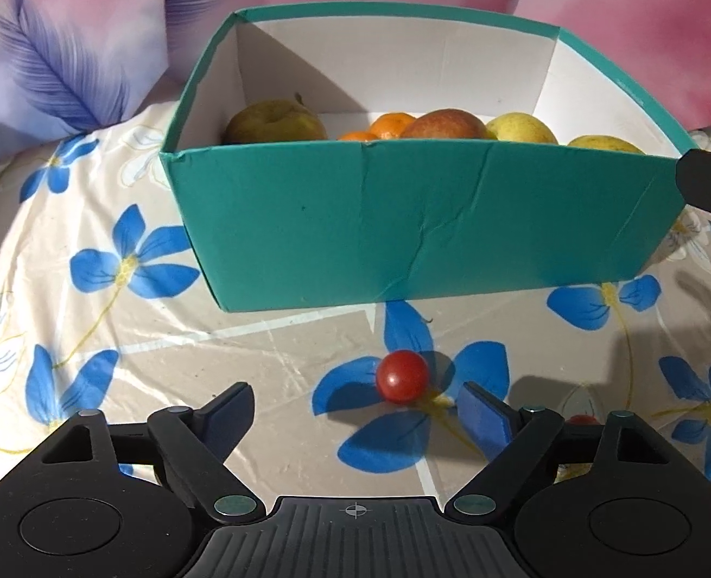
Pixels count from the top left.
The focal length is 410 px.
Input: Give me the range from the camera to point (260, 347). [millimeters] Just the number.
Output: 209
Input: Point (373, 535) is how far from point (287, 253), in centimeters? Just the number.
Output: 14
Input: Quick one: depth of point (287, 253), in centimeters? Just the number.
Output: 18
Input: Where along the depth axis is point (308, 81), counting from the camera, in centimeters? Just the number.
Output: 31
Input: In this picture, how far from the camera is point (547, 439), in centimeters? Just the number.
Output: 8
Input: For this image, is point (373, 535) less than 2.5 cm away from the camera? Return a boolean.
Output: false
